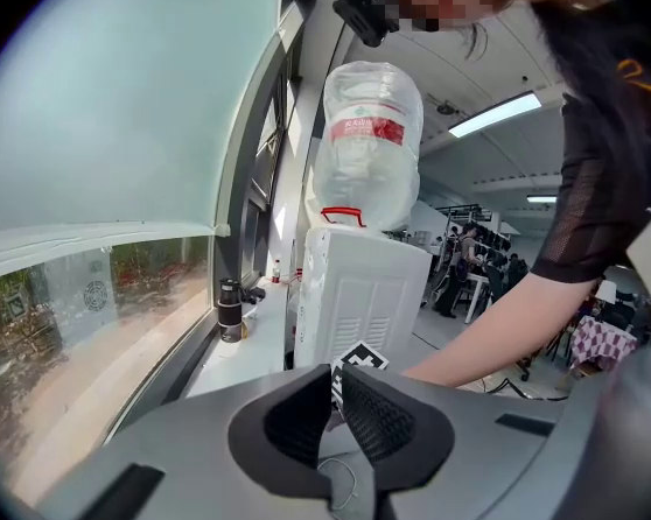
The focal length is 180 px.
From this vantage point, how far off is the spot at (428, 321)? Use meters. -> About 2.076 m
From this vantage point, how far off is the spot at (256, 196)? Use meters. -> About 1.112 m
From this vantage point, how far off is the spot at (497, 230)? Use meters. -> About 3.292 m
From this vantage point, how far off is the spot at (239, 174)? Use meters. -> About 0.715 m
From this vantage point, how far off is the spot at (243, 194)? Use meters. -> About 0.732 m
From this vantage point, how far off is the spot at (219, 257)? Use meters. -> About 0.736 m
